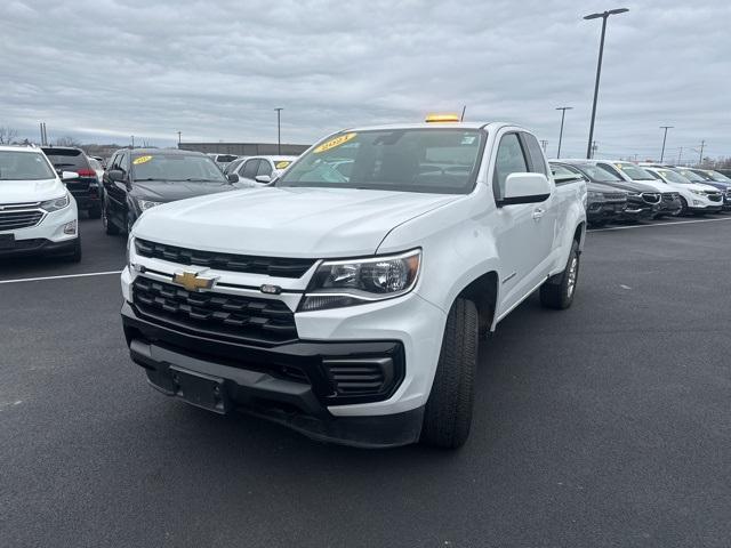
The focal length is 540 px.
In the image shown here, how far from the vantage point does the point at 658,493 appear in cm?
257

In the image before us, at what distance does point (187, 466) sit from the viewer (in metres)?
2.77

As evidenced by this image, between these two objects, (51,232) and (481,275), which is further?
(51,232)

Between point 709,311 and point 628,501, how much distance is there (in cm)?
425

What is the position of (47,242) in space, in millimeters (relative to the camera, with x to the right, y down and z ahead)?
(-4108, -406, 7027)

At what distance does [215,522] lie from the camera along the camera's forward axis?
2355mm

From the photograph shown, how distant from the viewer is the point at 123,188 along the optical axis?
8625mm

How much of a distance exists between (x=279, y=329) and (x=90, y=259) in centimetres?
700

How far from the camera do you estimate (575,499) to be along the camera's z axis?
2.52m

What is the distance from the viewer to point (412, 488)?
261 centimetres

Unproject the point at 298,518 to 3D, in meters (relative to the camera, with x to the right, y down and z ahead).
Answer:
(-0.29, 1.07, 2.38)

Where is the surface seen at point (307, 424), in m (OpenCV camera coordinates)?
(-0.26, 0.67, 2.44)

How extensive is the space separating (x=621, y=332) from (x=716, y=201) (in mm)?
15214

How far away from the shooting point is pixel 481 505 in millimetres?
2482

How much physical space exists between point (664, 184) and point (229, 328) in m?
17.3

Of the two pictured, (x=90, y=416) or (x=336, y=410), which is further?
(x=90, y=416)

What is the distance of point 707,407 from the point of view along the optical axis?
3500 mm

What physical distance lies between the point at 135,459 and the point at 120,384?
1.02 metres

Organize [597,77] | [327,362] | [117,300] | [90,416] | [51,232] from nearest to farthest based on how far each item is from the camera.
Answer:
1. [327,362]
2. [90,416]
3. [117,300]
4. [51,232]
5. [597,77]

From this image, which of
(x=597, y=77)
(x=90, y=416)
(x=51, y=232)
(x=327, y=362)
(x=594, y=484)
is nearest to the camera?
(x=327, y=362)

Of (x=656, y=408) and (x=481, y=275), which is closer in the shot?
(x=481, y=275)

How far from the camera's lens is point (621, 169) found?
15.8 metres

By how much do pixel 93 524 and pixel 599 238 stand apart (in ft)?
38.5
